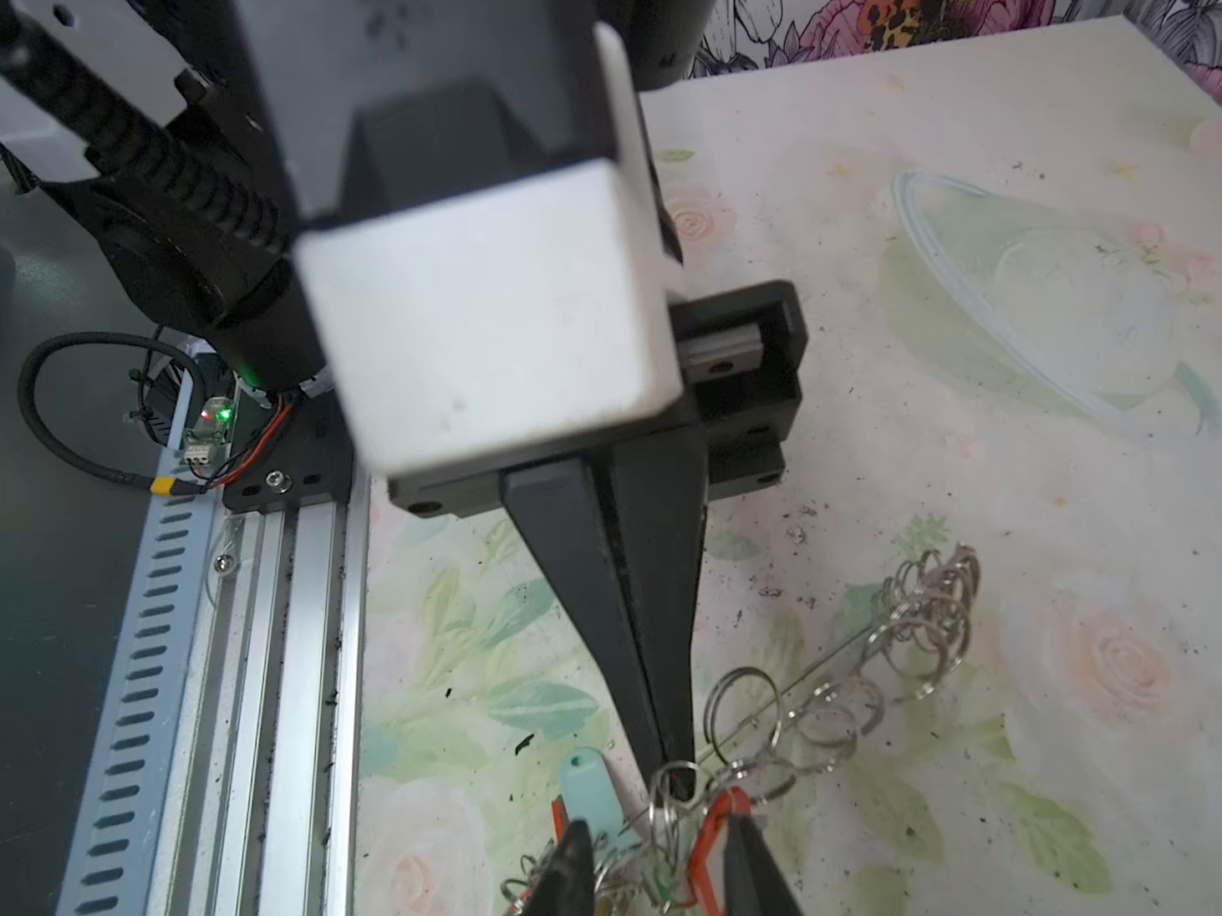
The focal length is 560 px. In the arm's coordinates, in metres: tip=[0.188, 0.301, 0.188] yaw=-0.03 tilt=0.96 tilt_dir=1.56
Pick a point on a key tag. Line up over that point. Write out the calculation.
Key tag: at (705, 868)
Spot straight below the gripper: (667, 847)
Error right in the image ≈ 0.012 m
Error up in the image ≈ -0.005 m
Image right, in the arm's axes = (cos(yaw), sin(yaw)) = (cos(-0.03), sin(-0.03)) = (1.000, -0.030)
Image up, in the arm's axes = (-sin(yaw), cos(yaw)) = (0.030, 1.000)
Move = error right × image right + error up × image up = 0.012 × (1.000, -0.030) + (-0.005) × (0.030, 1.000) = (0.012, -0.005) m
Goal = tip + move = (0.188, 0.301) + (0.012, -0.005) = (0.200, 0.296) m
Length of the move = √(0.012² + (-0.005)²) = 0.013 m
Lined up already (within 0.02 m)? 0.013 < 0.02, so yes
